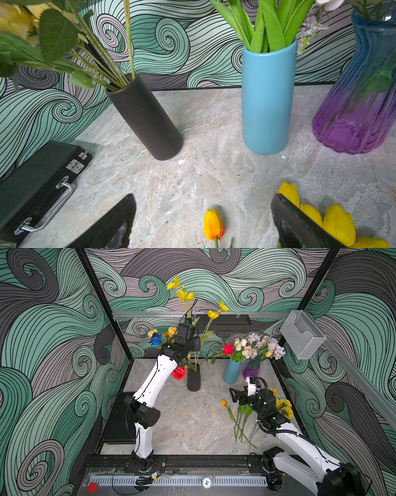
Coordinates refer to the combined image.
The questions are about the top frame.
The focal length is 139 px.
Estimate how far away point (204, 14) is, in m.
0.449
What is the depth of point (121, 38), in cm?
60.6
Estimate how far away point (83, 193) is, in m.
0.397
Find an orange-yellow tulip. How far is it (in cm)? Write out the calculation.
Location: (212, 224)
Edge pixels: (204, 229), (224, 227)
Span in the image = sqrt((224 - 204)^2 + (229 - 227)^2) = 20 px
True span ≈ 3.6 cm
Distance from the camera = focal length * true span / span in the image = 139 * 3.6 / 20 = 25.0 cm
